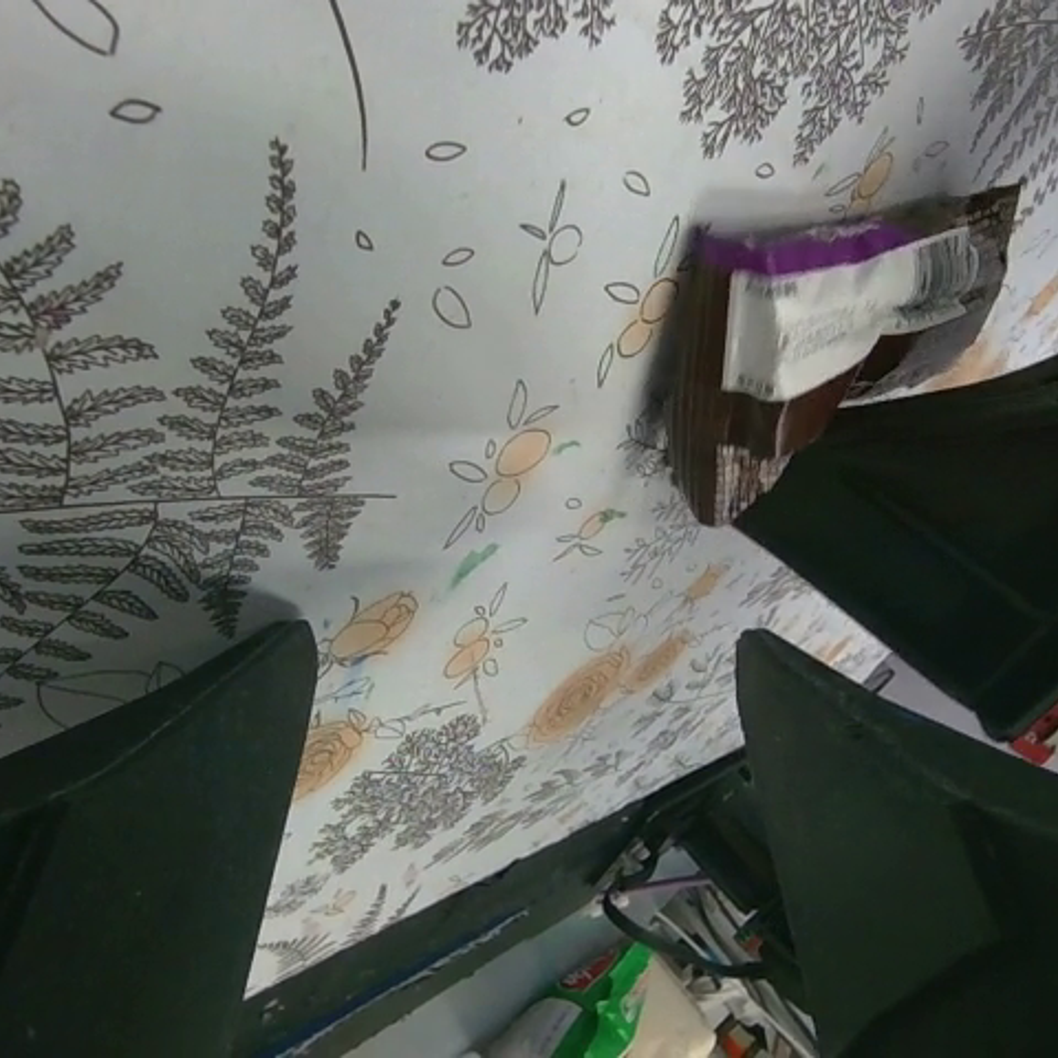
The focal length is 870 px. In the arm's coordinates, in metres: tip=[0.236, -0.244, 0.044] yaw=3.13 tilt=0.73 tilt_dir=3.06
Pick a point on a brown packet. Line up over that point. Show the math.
Brown packet: at (735, 441)
Where the gripper would land: (430, 551)
Gap right in the picture ≈ 0.057 m
Gap up in the picture ≈ 0.009 m
Picture right, in the arm's axes = (cos(yaw), sin(yaw)) = (cos(3.13), sin(3.13)) = (-1.000, 0.012)
Picture up, in the arm's axes = (-sin(yaw), cos(yaw)) = (-0.012, -1.000)
Move = gap right × picture right + gap up × picture up = 0.057 × (-1.000, 0.012) + 0.009 × (-0.012, -1.000) = (-0.057, -0.008) m
Goal = tip + move = (0.236, -0.244) + (-0.057, -0.008) = (0.179, -0.252) m
Distance to move = √((-0.057)² + (-0.008)²) = 0.058 m
Lined up already (within 0.02 m)? 0.058 ≥ 0.02, so no
